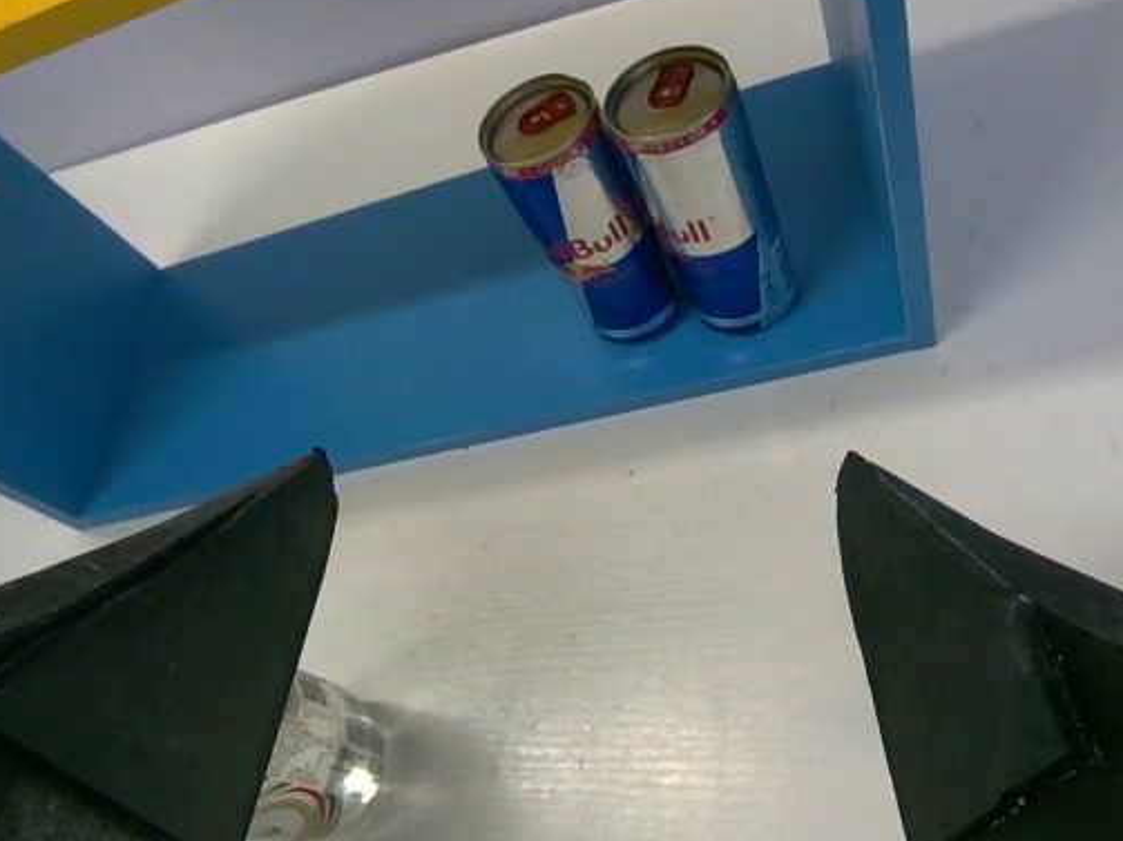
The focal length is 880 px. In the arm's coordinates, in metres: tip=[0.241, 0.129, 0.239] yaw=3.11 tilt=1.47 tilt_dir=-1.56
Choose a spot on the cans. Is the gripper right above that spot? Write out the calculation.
Cans: pixel (619, 250)
Where the gripper would land: (830, 745)
Error right in the image ≈ -0.054 m
Error up in the image ≈ 0.196 m
Image right, in the arm's axes = (cos(yaw), sin(yaw)) = (cos(3.11), sin(3.11)) = (-1.000, 0.032)
Image up, in the arm's axes = (-sin(yaw), cos(yaw)) = (-0.032, -1.000)
Move = error right * image right + error up * image up = -0.054 * (-1.000, 0.032) + 0.196 * (-0.032, -1.000) = (0.048, -0.198) m
New position = tip + move = (0.241, 0.129) + (0.048, -0.198) = (0.289, -0.069) m
Length of the move = sqrt(0.048^2 + (-0.198)^2) = 0.204 m
Lined up (within 0.02 m)? 0.204 >= 0.02, so no
